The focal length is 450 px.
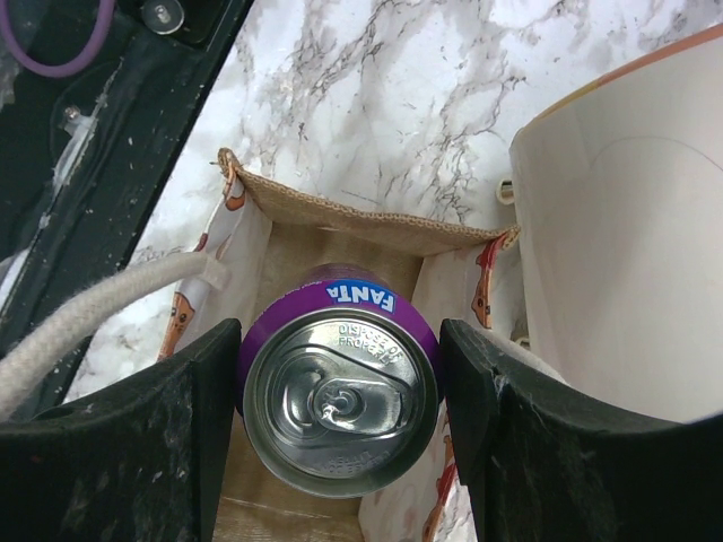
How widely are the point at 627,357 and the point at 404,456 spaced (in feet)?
0.373

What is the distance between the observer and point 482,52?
357mm

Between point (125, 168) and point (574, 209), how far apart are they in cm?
30.7

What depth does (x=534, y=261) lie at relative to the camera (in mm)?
244

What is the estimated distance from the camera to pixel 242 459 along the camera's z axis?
328 millimetres

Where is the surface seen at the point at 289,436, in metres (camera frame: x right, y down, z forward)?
(-0.020, 0.044, 0.119)

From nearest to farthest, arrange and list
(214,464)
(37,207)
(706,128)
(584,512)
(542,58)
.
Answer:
(584,512) → (214,464) → (706,128) → (37,207) → (542,58)

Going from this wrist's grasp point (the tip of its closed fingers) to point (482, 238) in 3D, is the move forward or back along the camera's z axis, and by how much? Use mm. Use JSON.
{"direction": "forward", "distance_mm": 54}

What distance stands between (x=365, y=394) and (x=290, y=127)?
27.1cm

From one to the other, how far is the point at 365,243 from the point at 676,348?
0.217 m

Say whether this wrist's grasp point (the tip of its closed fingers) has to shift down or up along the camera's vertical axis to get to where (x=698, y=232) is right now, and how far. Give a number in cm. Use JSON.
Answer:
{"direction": "up", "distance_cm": 3.2}

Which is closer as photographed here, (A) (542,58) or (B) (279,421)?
(B) (279,421)

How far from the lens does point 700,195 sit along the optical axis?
0.149 metres

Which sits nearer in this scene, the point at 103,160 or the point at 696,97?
the point at 696,97

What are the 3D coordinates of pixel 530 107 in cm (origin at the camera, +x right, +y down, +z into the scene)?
(13.6, -13.5, 36.0)

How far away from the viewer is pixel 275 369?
0.118 meters

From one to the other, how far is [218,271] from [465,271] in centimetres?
12.1

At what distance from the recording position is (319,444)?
0.120 m

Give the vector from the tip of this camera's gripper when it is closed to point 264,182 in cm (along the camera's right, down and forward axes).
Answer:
(-3.4, -5.6, 3.6)

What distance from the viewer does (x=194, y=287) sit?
19.1 centimetres

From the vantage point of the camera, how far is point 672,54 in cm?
15.2

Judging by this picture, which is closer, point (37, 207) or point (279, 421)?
point (279, 421)

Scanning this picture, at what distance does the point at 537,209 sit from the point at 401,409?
6.17 inches

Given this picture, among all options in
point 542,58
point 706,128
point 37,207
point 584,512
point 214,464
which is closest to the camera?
point 584,512

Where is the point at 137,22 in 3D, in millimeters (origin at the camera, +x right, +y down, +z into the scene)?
(-171, -189, 331)

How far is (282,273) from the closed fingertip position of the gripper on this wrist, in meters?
0.193

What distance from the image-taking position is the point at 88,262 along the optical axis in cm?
32.7
